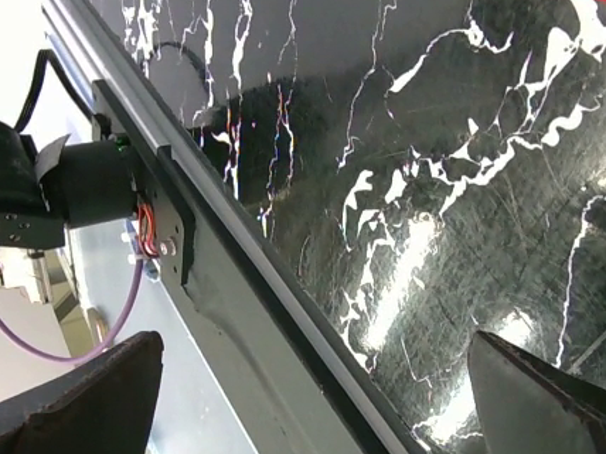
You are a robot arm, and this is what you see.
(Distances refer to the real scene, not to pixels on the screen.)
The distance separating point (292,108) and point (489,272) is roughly 4.7 inches.
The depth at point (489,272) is 6.8 inches.
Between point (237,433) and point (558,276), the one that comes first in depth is point (558,276).
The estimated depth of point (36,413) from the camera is 3.5 inches.
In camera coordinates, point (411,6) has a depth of 7.0 inches.
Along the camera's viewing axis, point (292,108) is 9.8 inches out.
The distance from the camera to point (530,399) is 4.0 inches.
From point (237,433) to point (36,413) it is 13.5 inches.
